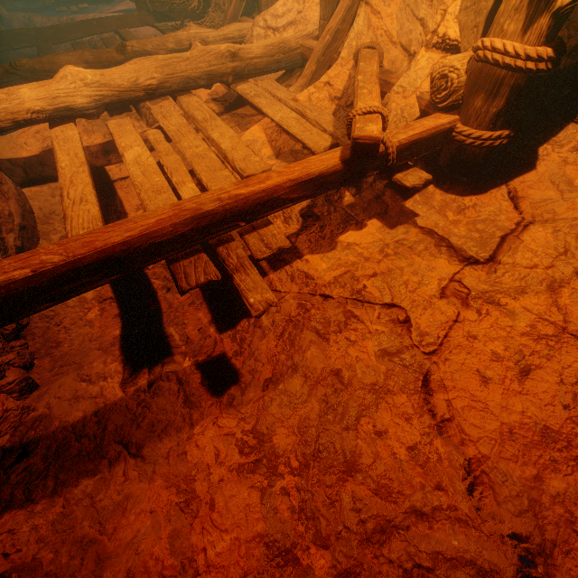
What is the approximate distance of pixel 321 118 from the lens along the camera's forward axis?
2.89 metres

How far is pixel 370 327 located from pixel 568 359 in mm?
1041

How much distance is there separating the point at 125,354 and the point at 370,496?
1.80 meters

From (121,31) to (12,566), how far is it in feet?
24.5

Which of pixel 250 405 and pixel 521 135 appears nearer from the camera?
pixel 250 405

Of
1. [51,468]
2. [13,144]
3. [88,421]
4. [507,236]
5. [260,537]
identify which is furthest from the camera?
[13,144]

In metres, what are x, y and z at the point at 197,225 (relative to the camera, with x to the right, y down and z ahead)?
(-0.53, -0.37, 1.69)

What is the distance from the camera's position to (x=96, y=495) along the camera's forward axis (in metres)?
1.39

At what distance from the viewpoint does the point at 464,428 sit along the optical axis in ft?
4.78

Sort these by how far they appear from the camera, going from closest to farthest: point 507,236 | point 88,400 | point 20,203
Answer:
point 88,400
point 507,236
point 20,203

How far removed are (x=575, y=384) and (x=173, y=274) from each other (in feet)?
7.45

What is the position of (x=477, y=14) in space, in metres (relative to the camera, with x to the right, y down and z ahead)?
(1.45, -2.10, 2.22)

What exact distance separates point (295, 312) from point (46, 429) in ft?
5.49

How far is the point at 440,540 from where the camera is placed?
116cm

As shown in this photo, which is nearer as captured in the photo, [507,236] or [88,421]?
[88,421]

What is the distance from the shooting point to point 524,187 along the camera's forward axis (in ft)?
7.82

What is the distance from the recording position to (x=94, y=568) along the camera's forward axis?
114 cm

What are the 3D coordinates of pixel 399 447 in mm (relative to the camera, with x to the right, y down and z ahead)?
(544, 780, 1422)

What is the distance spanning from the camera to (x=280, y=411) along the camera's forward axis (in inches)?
65.5

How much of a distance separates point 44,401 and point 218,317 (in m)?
1.22

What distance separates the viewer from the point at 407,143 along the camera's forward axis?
207 cm

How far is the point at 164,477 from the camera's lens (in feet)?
4.72
